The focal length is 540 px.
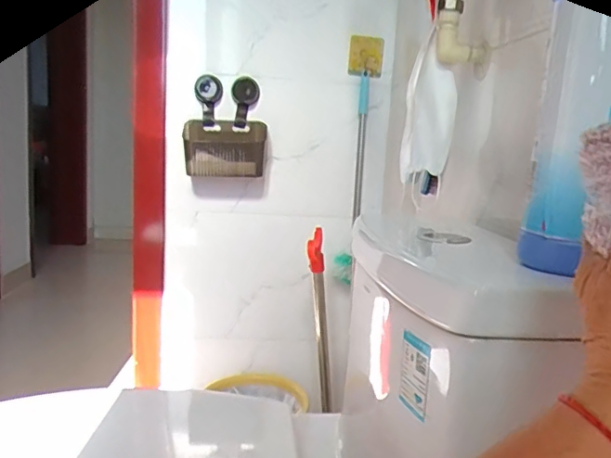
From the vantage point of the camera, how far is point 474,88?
29.92 inches

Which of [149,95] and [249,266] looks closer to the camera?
[149,95]

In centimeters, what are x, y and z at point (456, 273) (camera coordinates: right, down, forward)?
(22.8, 6.8, 81.6)

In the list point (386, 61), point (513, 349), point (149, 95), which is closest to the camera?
point (513, 349)

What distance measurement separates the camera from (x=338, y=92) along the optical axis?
1258 mm

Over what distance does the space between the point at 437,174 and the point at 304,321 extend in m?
0.670

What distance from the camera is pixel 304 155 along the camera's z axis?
126.8 cm

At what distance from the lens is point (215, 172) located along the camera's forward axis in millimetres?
1170

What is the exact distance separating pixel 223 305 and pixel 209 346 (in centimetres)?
10.1

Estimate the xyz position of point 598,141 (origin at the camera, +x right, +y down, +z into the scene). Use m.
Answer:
(0.146, -0.044, 0.270)

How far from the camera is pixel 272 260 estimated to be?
4.236 feet

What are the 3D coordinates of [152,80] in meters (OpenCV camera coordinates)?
(-0.318, -0.310, 1.124)

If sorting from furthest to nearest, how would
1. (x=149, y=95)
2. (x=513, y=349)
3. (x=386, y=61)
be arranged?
(x=386, y=61), (x=149, y=95), (x=513, y=349)

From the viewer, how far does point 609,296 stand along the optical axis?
0.782ft

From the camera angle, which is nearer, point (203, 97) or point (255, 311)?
point (203, 97)

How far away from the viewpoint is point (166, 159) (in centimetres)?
117.1

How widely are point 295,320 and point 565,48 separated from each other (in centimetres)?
100.1

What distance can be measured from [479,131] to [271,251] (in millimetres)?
636

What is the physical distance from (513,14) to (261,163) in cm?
57.6

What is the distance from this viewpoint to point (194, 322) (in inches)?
49.13

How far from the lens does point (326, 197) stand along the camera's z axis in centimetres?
131.5

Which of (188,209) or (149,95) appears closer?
(149,95)

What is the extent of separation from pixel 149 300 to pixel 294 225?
387 mm
